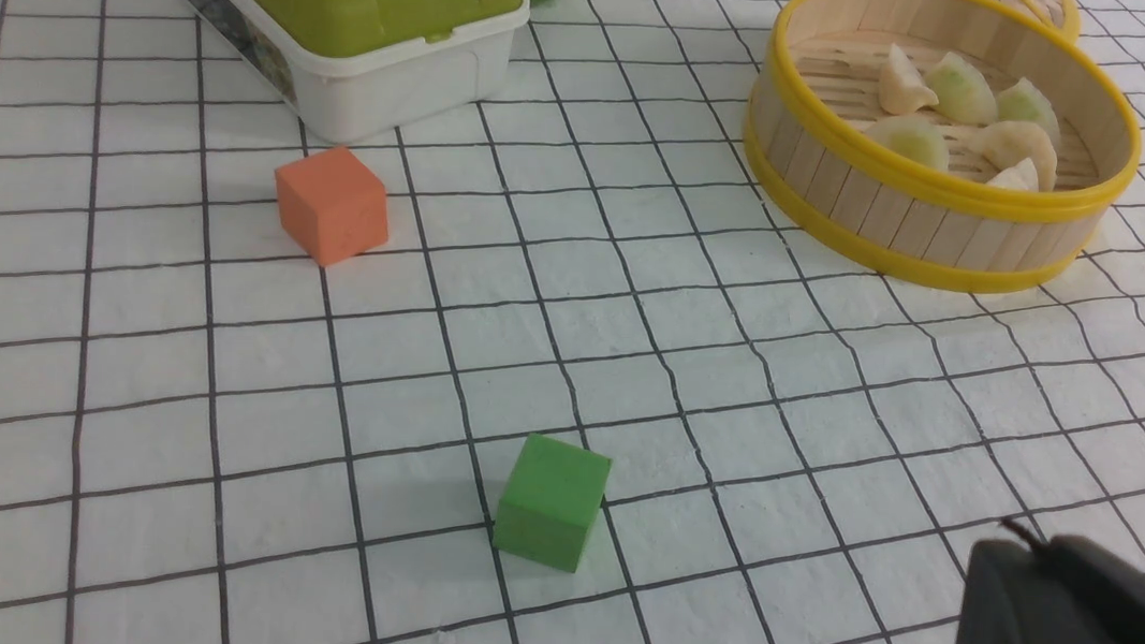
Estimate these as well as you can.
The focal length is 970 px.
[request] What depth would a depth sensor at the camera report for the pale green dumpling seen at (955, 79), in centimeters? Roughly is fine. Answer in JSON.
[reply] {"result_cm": 61}
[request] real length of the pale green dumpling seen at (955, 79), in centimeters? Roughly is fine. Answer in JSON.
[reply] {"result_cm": 5}
